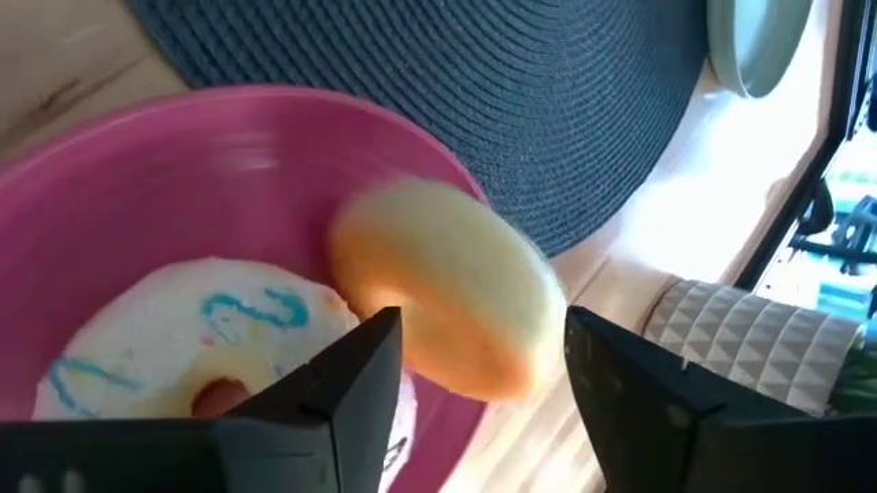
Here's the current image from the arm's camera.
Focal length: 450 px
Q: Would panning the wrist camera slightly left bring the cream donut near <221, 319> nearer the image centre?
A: yes
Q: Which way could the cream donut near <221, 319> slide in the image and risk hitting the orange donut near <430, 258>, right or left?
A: right
